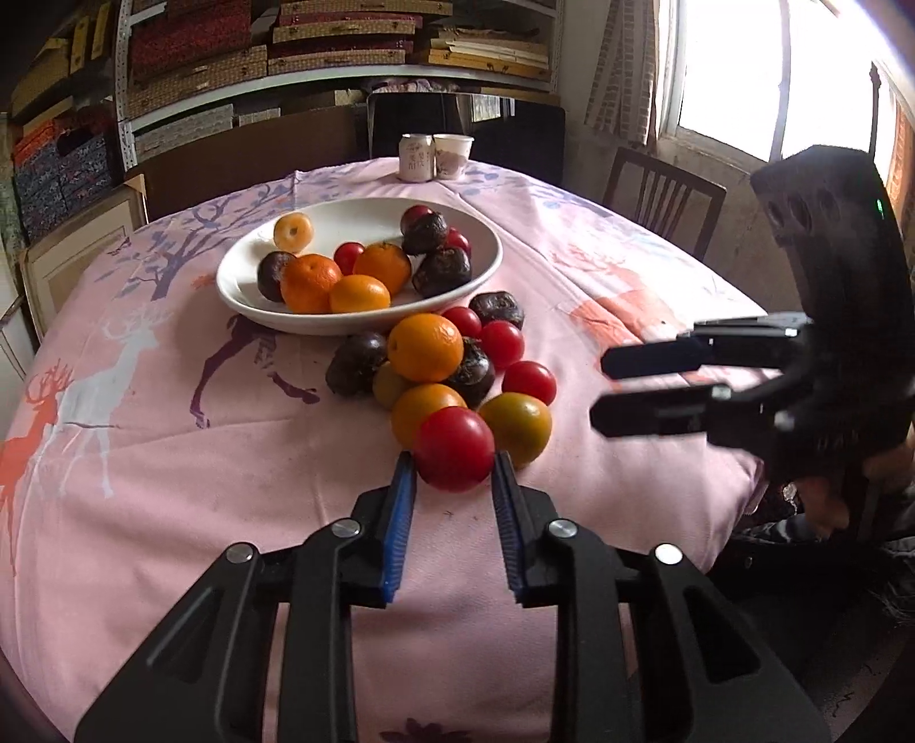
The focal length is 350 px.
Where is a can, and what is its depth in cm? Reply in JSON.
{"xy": [417, 151], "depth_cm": 52.7}
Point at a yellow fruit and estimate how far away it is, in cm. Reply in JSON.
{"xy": [417, 403], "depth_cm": 16.2}
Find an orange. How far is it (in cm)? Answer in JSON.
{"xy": [424, 344], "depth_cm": 16.6}
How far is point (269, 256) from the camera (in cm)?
23.9
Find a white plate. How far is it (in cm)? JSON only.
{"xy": [363, 220], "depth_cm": 37.5}
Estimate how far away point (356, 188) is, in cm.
52.9
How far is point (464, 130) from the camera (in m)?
1.17
